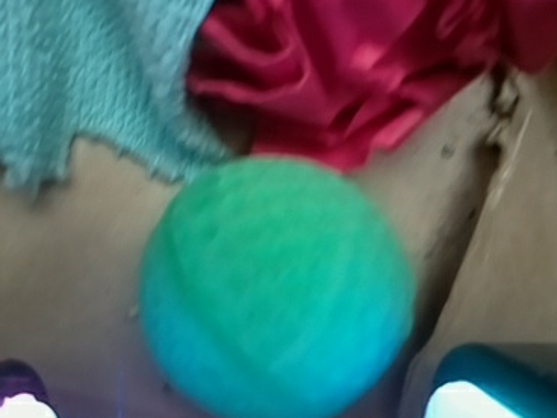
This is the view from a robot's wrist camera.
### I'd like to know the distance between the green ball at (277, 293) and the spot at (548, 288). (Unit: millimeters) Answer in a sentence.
The green ball at (277, 293) and the spot at (548, 288) are 73 mm apart.

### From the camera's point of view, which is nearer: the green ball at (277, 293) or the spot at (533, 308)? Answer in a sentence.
Comparing the green ball at (277, 293) and the spot at (533, 308), the smaller distance from the camera belongs to the green ball at (277, 293).

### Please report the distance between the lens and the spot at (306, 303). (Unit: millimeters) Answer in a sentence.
Relative to the camera, the spot at (306, 303) sits at a depth of 62 mm.

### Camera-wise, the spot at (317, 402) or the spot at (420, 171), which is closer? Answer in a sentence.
The nearer to the camera, of the spot at (317, 402) and the spot at (420, 171), is the spot at (317, 402).

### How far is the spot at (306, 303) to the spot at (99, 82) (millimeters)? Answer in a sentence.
The spot at (306, 303) and the spot at (99, 82) are 51 mm apart.

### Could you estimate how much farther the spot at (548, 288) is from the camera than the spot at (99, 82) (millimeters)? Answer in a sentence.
Along the optical axis, the spot at (548, 288) is offset behind the spot at (99, 82) by 26 mm.

